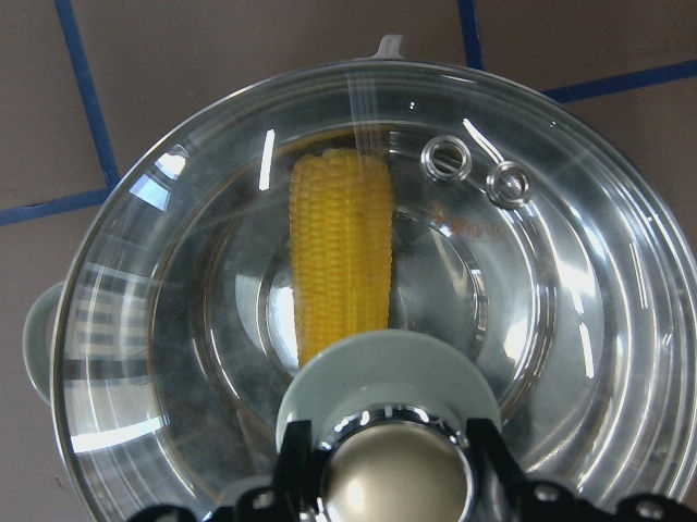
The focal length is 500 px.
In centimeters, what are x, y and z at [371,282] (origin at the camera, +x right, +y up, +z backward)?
(0.8, -1.2, -24.5)

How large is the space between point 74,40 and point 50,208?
0.107 m

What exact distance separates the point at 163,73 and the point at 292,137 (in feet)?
0.499

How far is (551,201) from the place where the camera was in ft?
0.695

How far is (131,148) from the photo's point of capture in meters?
0.320

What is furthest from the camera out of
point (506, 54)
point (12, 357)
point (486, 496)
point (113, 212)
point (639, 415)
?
point (12, 357)

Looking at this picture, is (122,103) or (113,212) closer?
(113,212)

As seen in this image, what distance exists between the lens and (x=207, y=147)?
194mm

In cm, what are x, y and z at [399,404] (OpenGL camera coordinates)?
(1.2, -4.1, -14.1)

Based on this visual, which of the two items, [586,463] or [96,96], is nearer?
[586,463]

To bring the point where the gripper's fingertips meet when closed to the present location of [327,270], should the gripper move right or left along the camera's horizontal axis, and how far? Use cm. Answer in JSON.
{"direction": "left", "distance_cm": 2.4}

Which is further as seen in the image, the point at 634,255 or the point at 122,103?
the point at 122,103

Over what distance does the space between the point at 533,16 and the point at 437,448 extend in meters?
0.275

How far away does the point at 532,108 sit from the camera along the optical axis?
188mm

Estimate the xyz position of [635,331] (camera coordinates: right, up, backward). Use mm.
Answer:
(116, -30, -207)

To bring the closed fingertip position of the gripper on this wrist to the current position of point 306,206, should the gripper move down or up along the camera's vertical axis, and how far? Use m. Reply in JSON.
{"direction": "up", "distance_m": 0.085}

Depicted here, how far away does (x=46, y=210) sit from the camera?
12.92 inches

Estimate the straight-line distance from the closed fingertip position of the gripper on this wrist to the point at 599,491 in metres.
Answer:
0.117

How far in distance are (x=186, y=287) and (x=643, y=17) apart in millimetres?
308

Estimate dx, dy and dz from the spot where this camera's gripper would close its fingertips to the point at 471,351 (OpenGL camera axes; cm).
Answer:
(5.7, 0.5, -13.6)

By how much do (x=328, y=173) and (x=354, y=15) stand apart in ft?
0.427

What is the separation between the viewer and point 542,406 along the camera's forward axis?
26.0cm

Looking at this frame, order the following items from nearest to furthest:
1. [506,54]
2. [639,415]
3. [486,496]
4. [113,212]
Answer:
[486,496] < [113,212] < [639,415] < [506,54]

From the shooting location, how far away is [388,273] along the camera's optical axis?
25.5cm

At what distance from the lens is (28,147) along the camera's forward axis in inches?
12.61

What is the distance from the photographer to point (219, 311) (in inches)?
10.37

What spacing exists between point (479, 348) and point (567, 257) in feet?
0.291
